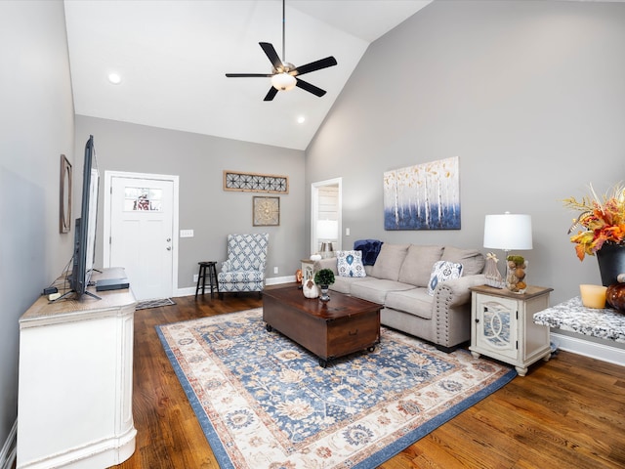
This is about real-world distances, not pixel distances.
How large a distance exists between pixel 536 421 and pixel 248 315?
3.08 m

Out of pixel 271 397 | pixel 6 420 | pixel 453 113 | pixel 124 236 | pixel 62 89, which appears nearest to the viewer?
pixel 6 420

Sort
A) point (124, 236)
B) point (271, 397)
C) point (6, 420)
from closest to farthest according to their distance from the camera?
point (6, 420), point (271, 397), point (124, 236)

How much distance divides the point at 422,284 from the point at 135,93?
474cm

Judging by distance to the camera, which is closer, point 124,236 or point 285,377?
point 285,377

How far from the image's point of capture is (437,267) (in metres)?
3.16

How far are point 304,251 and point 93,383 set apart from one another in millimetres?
5134

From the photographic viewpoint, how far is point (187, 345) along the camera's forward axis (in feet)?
9.77

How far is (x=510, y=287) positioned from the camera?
253 centimetres

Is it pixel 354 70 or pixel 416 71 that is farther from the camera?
pixel 354 70

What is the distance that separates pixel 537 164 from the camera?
298 centimetres

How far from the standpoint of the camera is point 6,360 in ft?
5.03

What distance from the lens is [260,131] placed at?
18.6ft

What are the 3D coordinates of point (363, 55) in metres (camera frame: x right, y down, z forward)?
(0.85, -2.96, 4.96)

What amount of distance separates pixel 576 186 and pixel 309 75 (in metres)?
3.95

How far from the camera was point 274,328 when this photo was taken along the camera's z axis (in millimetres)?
3207

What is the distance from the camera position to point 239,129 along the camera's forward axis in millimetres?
5469

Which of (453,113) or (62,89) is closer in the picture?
(62,89)

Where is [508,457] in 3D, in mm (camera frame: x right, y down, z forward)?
(997, 1137, 1532)

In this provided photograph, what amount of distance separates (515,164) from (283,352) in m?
3.03

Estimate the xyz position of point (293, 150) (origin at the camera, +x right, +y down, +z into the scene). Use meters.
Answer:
(-0.40, -1.77, 6.38)

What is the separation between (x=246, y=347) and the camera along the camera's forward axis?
292cm

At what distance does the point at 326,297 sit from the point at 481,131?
101 inches
